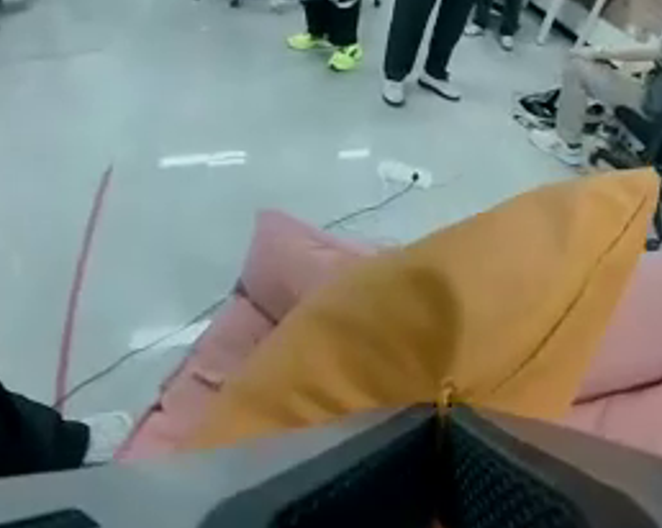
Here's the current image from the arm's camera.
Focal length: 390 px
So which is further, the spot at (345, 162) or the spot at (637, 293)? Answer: The spot at (345, 162) is farther.
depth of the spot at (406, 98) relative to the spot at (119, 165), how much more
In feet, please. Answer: By about 1.2 ft.
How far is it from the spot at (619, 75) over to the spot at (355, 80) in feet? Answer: It's about 4.5 ft.
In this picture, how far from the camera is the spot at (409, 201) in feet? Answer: The spot at (409, 201) sits about 4.8 ft away.
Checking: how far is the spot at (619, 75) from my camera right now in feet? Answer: Roughly 4.2 ft from the viewpoint.
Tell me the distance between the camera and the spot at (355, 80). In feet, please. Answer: Estimated at 6.6 ft.
